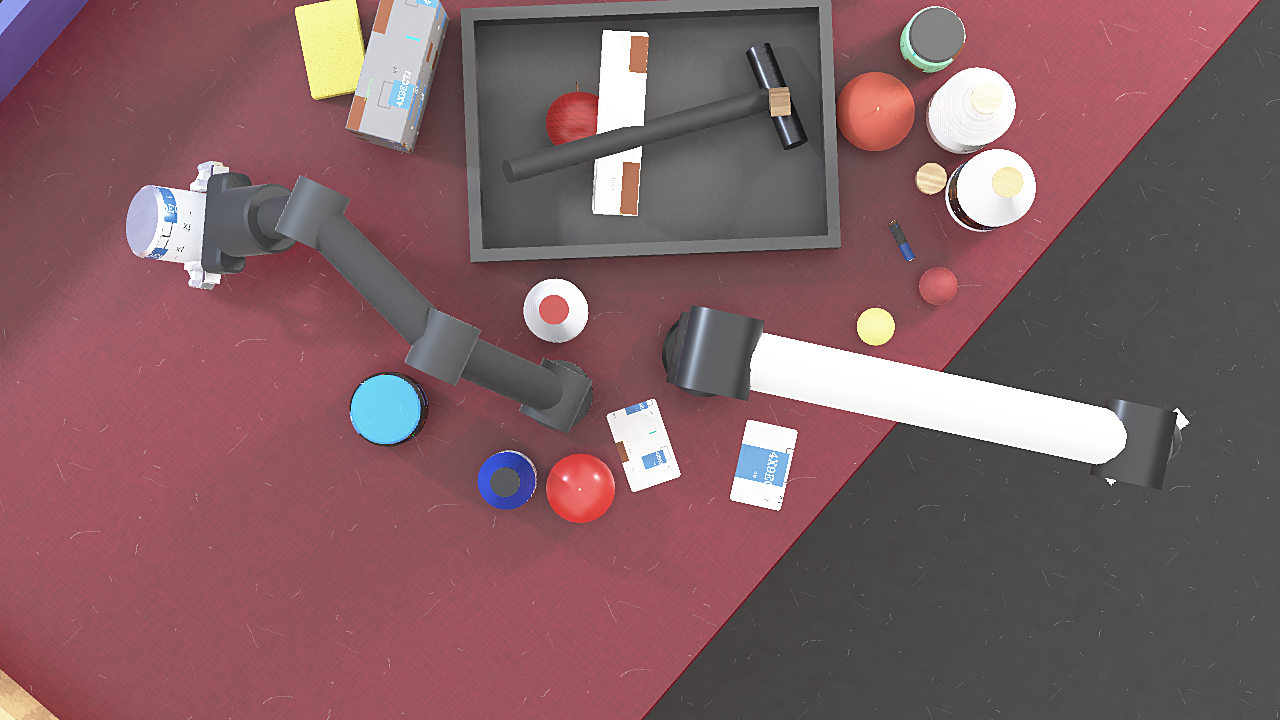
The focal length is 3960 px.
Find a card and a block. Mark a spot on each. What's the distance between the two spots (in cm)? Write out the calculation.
Card: pixel (643, 445), depth ≈ 413.7 cm
Block: pixel (779, 102), depth ≈ 407.4 cm
Offset in the image plane ≈ 38.1 cm
Depth offset = 413.7 − 407.4 = 6.3 cm
Straight-line distance = √(offset in the image plane² + depth offset²) = √(38.1² + 6.3²) = 38.6 cm
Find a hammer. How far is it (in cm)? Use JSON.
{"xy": [670, 125], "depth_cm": 405.1}
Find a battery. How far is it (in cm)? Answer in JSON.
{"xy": [901, 240], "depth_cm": 412.7}
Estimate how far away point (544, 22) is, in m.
4.121
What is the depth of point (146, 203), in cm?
402.3
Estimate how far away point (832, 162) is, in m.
4.063
